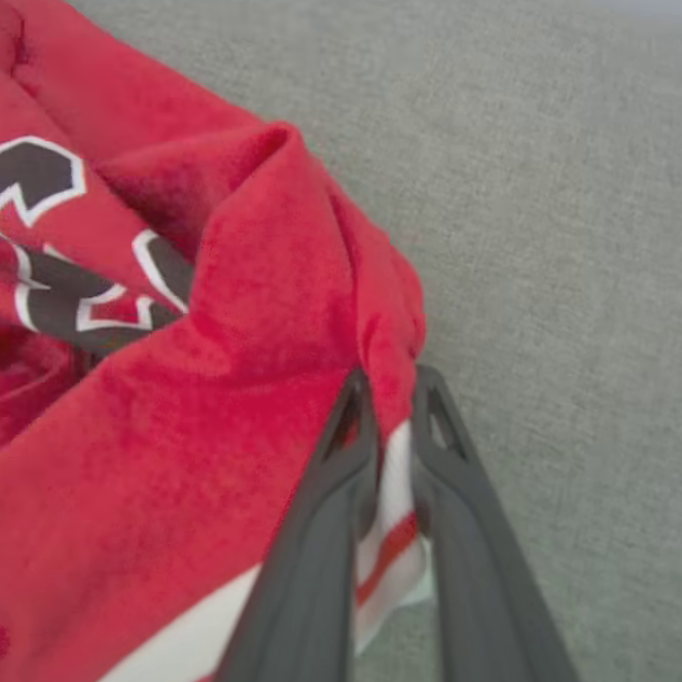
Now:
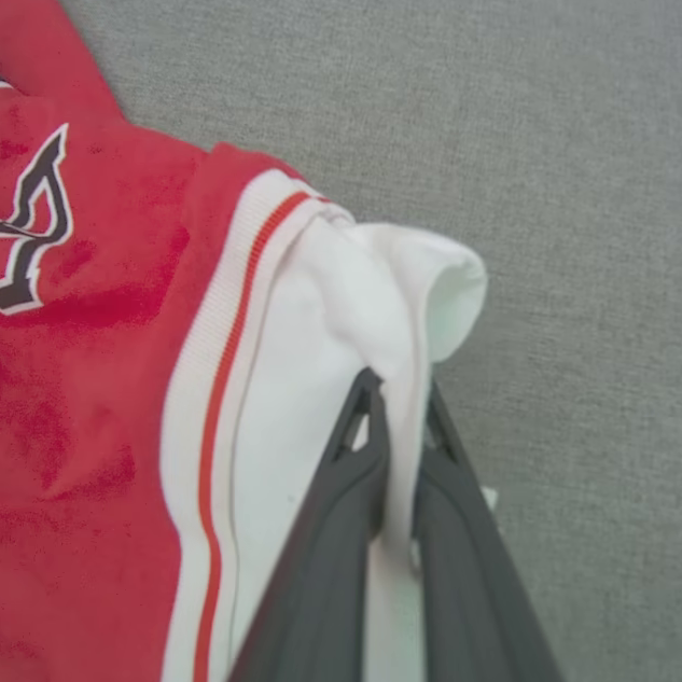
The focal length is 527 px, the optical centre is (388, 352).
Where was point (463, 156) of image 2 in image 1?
[601, 380]
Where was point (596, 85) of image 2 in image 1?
out of view
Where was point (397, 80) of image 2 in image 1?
[535, 271]
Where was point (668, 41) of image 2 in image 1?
out of view
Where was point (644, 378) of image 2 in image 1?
out of view
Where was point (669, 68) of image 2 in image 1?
out of view
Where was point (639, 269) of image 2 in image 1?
out of view
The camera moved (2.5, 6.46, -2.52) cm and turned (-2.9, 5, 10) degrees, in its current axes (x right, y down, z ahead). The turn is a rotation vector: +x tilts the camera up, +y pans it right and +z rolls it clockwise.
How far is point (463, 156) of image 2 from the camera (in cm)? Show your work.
Match in image 1: (601, 380)
Lens distortion: small
With the camera's turn undone = (601, 380) rotated by (2.9, -5, -10) degrees = (549, 321)
Shift in y = 321 - 156 = 165 px
Pixels from centre = 321 - 352 = -31 px
Depth = (focal length * move down - pixels from centre * move ahead) / shift = (527 * 6.46 - (-31) * (-2.52)) / 165 = (3404.42 - 78.12) / 165 = 3326.3 / 165 = 20.2 cm
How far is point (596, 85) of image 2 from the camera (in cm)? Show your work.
Match in image 1: out of view, so can't triangulate
Depth: about 21.9 cm
